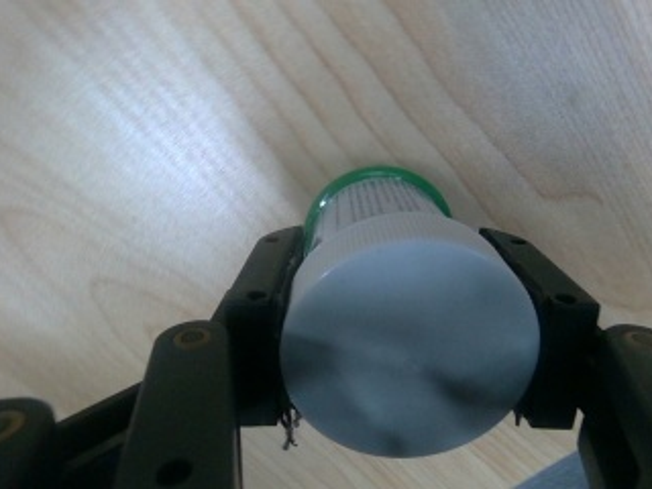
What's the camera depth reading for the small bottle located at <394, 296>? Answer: 6.5 centimeters
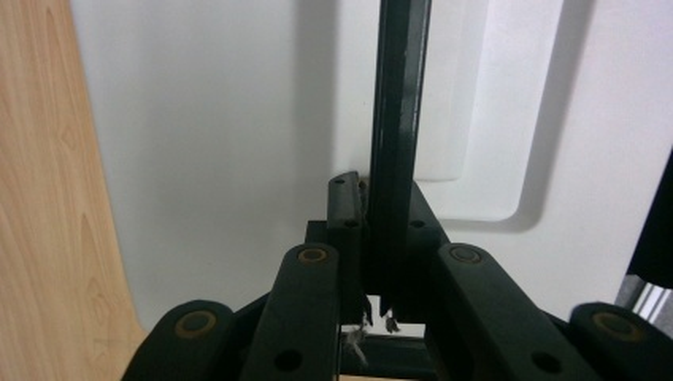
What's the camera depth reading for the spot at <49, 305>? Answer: 36.2 centimeters
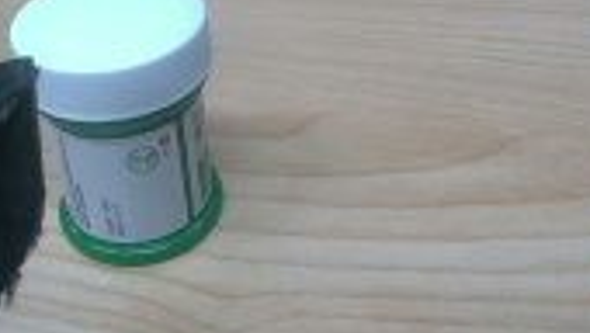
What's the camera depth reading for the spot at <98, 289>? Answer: 16.5 centimeters
